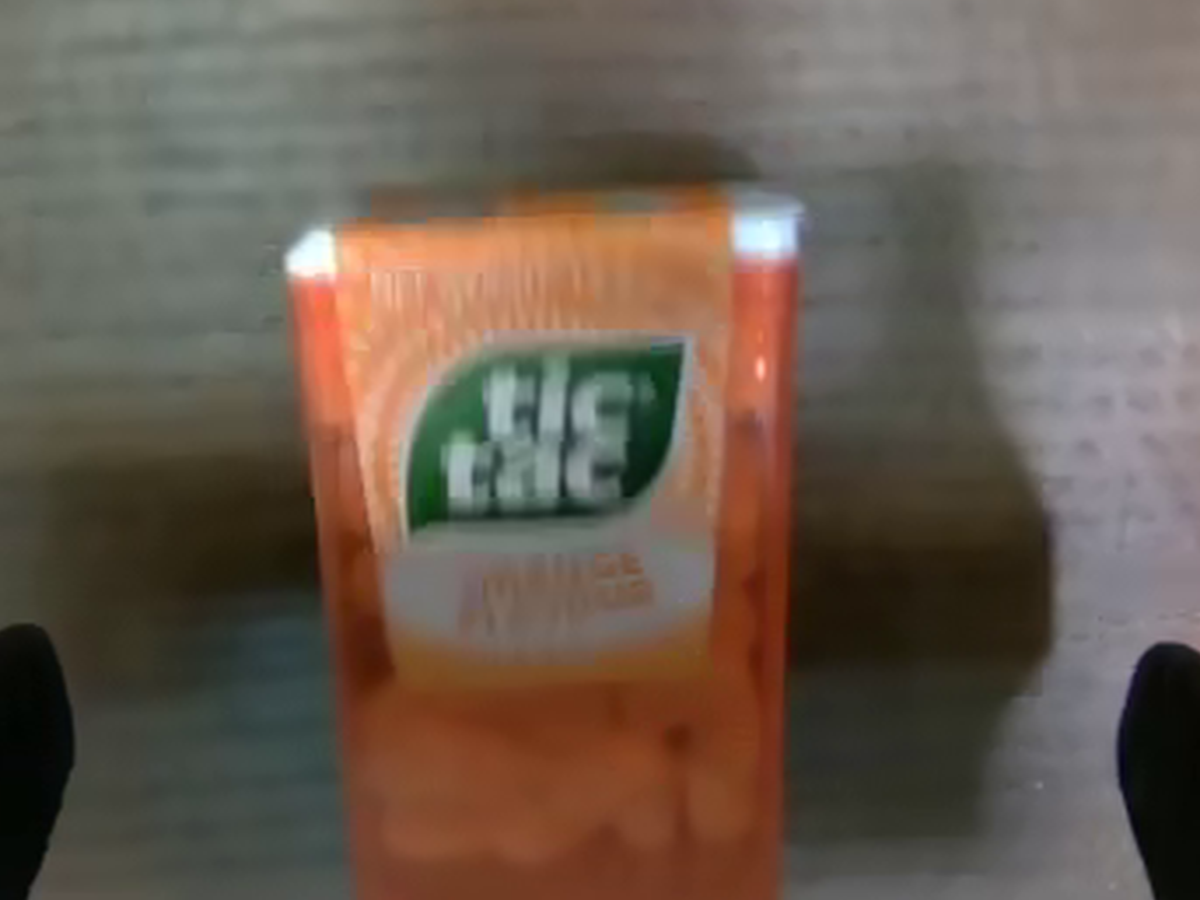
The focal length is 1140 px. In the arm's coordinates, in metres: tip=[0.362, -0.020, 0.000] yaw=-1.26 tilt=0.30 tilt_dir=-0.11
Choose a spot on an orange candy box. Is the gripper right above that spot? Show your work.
Orange candy box: at (540, 572)
Going straight down, the gripper lands at: (573, 710)
Offset right in the picture ≈ -0.003 m
Offset up in the picture ≈ 0.015 m
Picture right, in the arm's axes = (cos(yaw), sin(yaw)) = (cos(-1.26), sin(-1.26)) = (0.306, -0.952)
Picture up, in the arm's axes = (-sin(yaw), cos(yaw)) = (0.952, 0.306)
Move = offset right × picture right + offset up × picture up = -0.003 × (0.306, -0.952) + 0.015 × (0.952, 0.306) = (0.013, 0.007) m
Goal = tip + move = (0.362, -0.020) + (0.013, 0.007) = (0.375, -0.013) m
Length of the move = √(0.013² + 0.007²) = 0.015 m
Lined up (within 0.02 m)? 0.015 < 0.02, so yes
